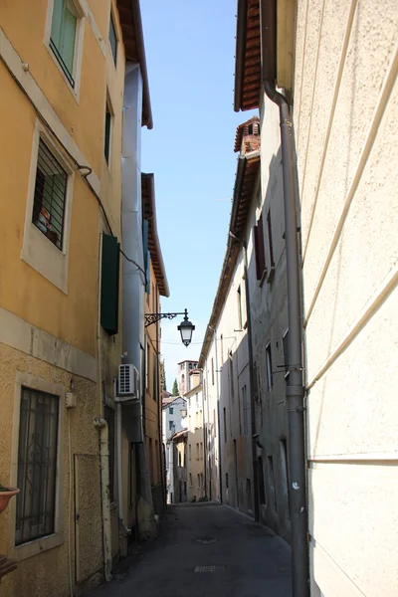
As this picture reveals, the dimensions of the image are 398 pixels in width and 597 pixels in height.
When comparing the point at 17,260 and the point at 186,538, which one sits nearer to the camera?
the point at 17,260

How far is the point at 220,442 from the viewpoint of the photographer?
2450cm

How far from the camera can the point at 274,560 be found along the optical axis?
8125 mm

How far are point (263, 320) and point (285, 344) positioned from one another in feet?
9.73

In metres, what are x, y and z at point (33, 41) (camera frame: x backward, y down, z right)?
(-5.87, -2.76, -1.78)

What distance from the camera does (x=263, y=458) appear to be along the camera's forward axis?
41.5ft

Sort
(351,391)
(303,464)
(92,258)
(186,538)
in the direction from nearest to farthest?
(351,391)
(303,464)
(92,258)
(186,538)

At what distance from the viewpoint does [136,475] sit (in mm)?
11188

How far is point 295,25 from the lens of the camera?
4.80 meters

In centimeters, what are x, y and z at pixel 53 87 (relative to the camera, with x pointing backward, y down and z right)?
(-645, -249, -172)

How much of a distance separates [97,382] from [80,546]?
2139 millimetres

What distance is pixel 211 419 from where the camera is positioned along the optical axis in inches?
1186

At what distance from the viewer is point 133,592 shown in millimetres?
6570

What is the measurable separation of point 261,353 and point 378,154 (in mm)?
10674

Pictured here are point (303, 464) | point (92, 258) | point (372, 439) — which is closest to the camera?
point (372, 439)

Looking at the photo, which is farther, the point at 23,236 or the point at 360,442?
the point at 23,236

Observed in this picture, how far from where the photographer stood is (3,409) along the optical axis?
470cm

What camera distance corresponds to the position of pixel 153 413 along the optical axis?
18.8 meters

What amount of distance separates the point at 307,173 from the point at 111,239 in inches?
199

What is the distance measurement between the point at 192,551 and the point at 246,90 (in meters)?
8.27

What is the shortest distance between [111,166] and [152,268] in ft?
34.2

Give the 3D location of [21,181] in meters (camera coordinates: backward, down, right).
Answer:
(-5.36, -1.15, -1.74)

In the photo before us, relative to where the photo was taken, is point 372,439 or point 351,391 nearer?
point 372,439
